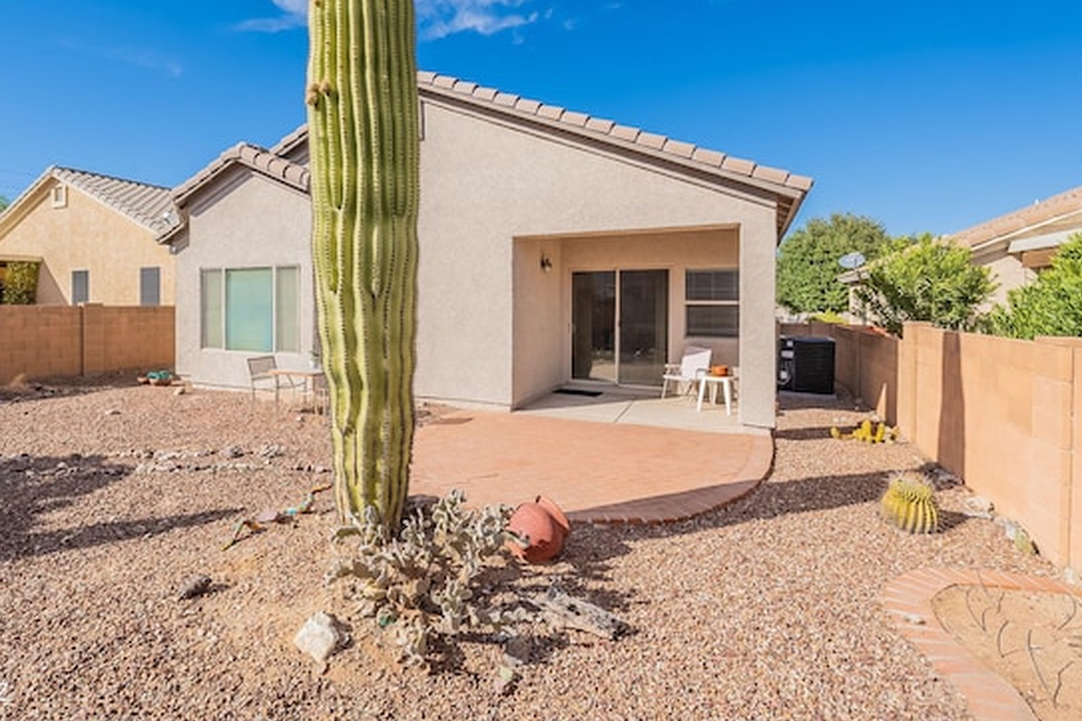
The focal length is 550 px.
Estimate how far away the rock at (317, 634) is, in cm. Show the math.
Endpoints: (333, 617), (306, 655)
Physical size ≈ 28.4 cm
Size in pixels = sqrt((333 - 306)^2 + (655 - 617)^2) = 47 px
Distance from the camera = focal length * physical size / size in pixels = 550 * 28.4 / 47 = 332.3 cm
